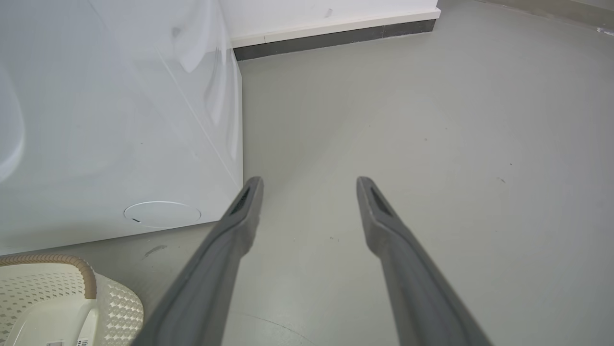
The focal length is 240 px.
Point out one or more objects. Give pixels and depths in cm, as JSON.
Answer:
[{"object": "wall skirting", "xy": [336, 36], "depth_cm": 79.3}]

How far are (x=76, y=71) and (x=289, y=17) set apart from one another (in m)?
0.694

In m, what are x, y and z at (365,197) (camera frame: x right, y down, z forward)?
(0.025, 0.011, 0.099)

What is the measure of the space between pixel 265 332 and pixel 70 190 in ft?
1.127

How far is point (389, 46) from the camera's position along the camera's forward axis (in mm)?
794

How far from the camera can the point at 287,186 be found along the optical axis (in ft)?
1.707

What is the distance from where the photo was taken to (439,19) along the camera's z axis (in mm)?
871

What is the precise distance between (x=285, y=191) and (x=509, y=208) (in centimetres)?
44.5

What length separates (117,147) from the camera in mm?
256

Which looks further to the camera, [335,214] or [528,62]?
[528,62]

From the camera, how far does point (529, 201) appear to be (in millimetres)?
452

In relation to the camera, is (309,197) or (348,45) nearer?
(309,197)

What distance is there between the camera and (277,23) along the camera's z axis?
74.4 cm

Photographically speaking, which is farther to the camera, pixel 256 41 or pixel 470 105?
pixel 256 41

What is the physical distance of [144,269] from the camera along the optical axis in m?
0.433

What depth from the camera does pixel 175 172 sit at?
312 millimetres

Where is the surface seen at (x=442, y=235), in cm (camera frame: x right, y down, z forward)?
(25.0, 11.8, 42.9)

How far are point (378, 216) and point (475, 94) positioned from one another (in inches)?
28.76
